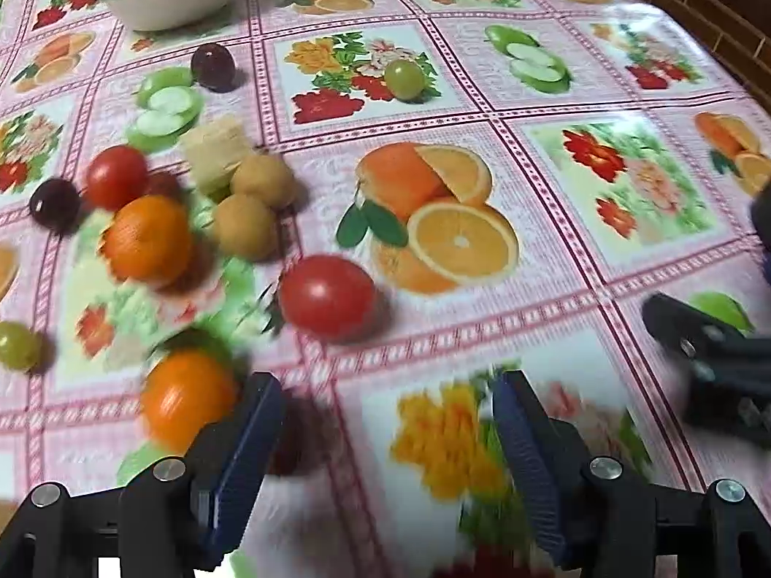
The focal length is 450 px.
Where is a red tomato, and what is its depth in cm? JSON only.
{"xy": [325, 294], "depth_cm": 14.3}
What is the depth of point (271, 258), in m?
0.182
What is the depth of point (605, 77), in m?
0.276
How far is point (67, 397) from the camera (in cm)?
14.0
